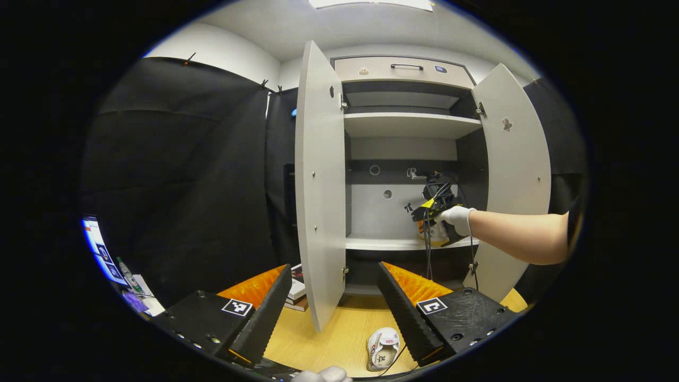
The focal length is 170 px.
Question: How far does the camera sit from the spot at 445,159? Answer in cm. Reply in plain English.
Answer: The camera's distance to the spot at 445,159 comes out to 63.2 centimeters.

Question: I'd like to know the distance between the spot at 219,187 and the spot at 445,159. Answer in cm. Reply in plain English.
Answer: Straight-line distance, the spot at 219,187 to the spot at 445,159: 110.2 centimeters.

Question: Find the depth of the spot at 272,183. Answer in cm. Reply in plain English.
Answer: Looking through the camera, the spot at 272,183 is about 100.7 centimeters away.

